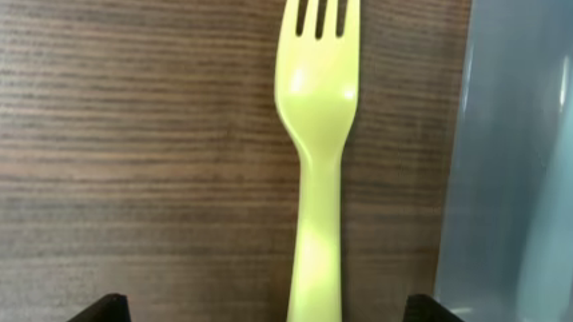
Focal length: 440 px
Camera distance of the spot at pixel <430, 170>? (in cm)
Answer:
It's 14.8 cm away.
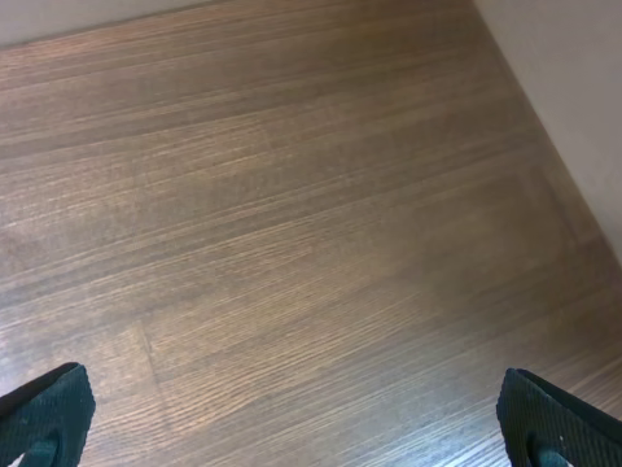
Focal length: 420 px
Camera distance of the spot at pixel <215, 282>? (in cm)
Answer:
It's 37.3 cm away.
